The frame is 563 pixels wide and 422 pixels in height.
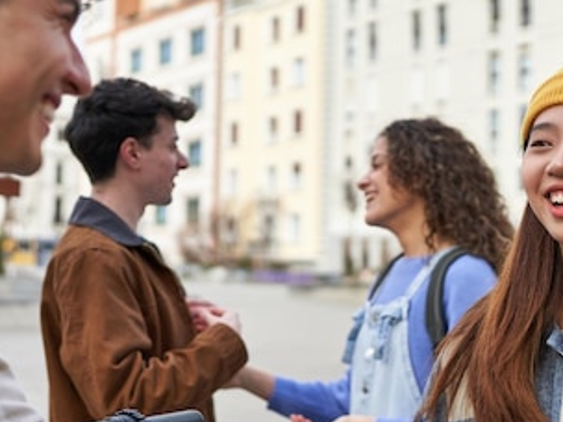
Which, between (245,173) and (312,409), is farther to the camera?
(245,173)

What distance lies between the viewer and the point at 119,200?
11.8 feet

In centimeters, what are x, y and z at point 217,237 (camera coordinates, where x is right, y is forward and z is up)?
(-333, 6304, -141)

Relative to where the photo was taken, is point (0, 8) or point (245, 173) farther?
point (245, 173)

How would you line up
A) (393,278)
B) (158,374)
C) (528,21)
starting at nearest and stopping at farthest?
(158,374), (393,278), (528,21)

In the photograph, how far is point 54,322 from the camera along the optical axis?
11.4ft

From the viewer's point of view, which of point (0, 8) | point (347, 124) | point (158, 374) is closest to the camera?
point (0, 8)

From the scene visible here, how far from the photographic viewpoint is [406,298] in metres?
3.67

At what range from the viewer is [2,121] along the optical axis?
4.35 ft

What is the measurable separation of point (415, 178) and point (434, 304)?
57 centimetres

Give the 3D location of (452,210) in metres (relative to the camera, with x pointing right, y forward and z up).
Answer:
(0.55, 3.88, 0.00)

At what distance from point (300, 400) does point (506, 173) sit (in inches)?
1751

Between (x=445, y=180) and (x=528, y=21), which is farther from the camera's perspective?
(x=528, y=21)

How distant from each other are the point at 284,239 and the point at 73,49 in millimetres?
60094

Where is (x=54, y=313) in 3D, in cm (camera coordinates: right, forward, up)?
(-65, 345, -29)

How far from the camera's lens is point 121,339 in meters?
3.19

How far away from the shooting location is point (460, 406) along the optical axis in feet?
7.42

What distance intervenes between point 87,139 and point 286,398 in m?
1.04

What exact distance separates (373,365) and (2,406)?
2.25m

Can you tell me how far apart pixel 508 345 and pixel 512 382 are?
9 cm

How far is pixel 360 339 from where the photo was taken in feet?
12.7

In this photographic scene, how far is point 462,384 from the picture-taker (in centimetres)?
230

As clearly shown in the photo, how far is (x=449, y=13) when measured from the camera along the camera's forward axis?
51652mm
